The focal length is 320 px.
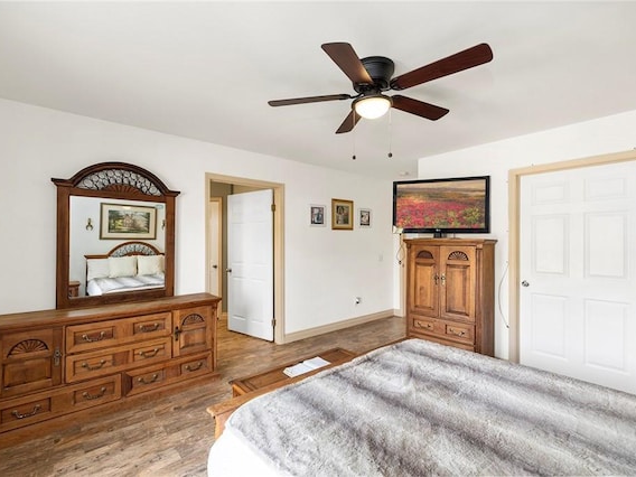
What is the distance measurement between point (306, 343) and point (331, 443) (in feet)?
10.4

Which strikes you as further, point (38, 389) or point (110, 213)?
point (110, 213)

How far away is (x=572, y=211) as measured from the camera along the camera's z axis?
2.99 m

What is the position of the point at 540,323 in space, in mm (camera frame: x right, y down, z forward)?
(2178, 829, 3181)

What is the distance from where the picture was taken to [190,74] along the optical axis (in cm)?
202

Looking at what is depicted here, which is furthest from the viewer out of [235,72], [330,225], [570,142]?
[330,225]

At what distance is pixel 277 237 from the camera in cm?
414

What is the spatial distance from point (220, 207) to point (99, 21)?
3594mm

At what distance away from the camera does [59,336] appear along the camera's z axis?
2.25 m

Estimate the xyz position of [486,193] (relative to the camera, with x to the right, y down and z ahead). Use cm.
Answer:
(175, -47, 336)

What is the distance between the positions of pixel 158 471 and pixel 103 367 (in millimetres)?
1005

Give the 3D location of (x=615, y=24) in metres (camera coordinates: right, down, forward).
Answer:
(1.44, -1.04, 1.58)

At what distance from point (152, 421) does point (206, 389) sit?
0.55 metres

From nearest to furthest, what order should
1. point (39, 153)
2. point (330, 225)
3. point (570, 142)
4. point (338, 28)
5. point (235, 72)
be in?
point (338, 28)
point (235, 72)
point (39, 153)
point (570, 142)
point (330, 225)

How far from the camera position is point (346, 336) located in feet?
14.6

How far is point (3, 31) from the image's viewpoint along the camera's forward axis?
5.22 feet

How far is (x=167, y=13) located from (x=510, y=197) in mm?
3319

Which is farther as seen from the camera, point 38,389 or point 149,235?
point 149,235

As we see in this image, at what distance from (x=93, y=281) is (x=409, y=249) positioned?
3.12m

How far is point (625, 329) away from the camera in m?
2.69

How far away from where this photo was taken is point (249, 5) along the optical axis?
143 cm

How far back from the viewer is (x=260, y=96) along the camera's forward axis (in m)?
2.33

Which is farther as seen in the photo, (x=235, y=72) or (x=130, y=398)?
(x=130, y=398)
